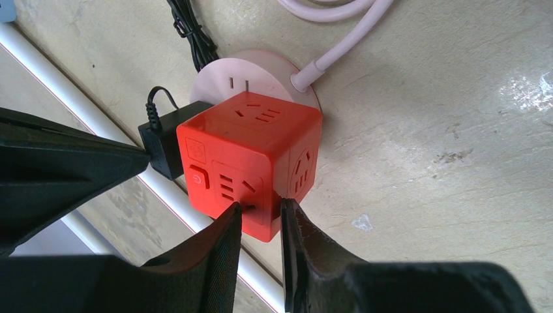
**Question:** To list the red cube socket near (x=250, y=140) ahead of the black plug near (x=158, y=130) when naming things across the image from one edge to the other, which edge, left or right, do you begin at?
[a] right
[b] left
**Answer:** [a] right

**Question:** To grab the red cube socket near (x=250, y=140) from the side while staying clear of the black plug near (x=158, y=130), approach from its right or left side, camera's view?
[a] left
[b] right
**Answer:** [b] right

